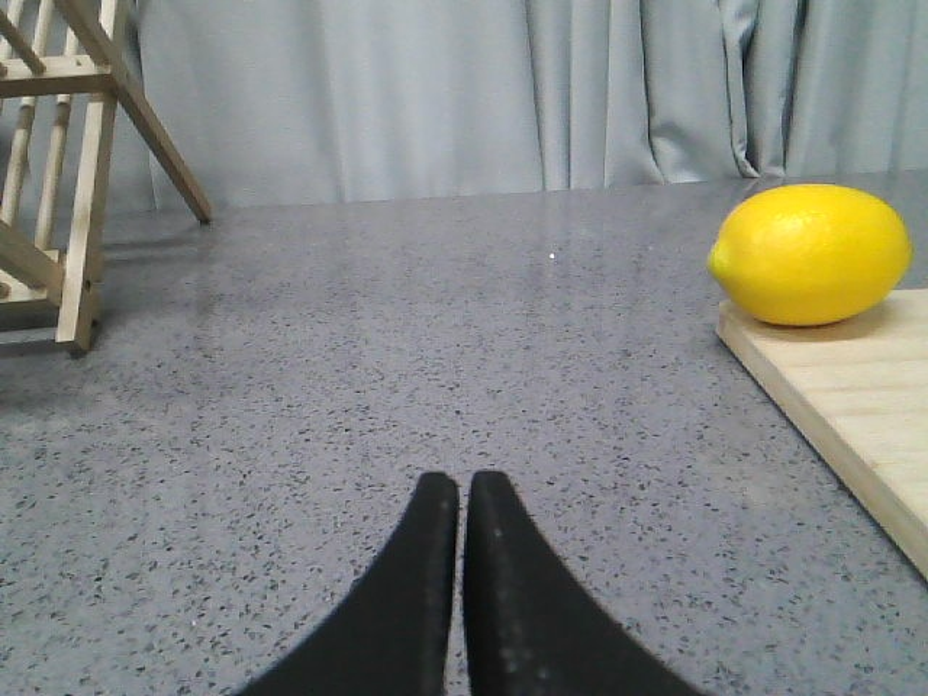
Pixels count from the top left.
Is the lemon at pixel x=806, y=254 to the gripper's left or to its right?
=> right
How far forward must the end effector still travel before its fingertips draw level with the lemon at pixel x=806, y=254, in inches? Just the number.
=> 7.7
